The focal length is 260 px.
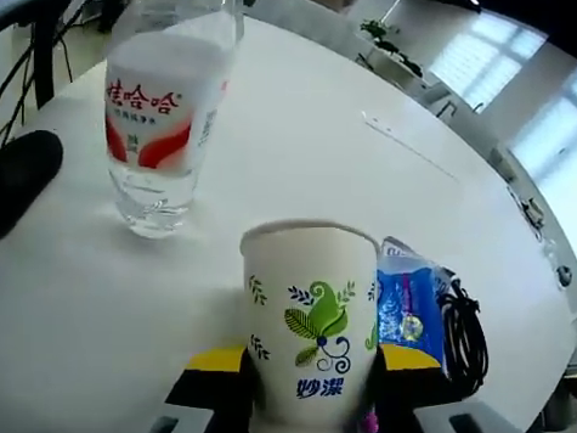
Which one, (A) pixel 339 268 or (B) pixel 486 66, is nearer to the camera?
(A) pixel 339 268

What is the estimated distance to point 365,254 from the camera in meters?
0.10

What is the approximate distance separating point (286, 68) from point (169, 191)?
1.429 ft

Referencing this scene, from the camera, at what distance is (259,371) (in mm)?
87

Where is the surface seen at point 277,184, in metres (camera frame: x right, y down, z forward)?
(-0.010, -0.029, 0.231)

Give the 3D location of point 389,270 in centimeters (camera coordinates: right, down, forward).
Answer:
(7.9, 4.2, 18.7)

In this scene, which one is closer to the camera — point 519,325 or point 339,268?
point 339,268

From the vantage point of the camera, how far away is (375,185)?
1.009ft

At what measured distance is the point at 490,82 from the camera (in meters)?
2.32

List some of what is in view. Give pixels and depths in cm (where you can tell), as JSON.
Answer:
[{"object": "white paper cup", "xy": [306, 316], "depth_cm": 8.4}, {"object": "white round table", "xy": [282, 128], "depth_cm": 29.5}, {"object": "coiled black cable", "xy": [464, 337]}, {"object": "black mouse", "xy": [15, 183]}, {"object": "blue plastic packet", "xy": [408, 308], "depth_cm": 16.6}, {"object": "clear water bottle", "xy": [167, 116]}]

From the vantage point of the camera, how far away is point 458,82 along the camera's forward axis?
285.3 cm

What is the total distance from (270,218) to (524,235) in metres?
1.04

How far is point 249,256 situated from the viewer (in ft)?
0.34

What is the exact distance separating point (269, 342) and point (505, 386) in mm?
356

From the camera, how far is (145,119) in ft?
0.28

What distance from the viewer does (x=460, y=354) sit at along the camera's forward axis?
0.552 ft

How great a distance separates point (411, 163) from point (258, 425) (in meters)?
0.45

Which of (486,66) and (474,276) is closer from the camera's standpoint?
(474,276)
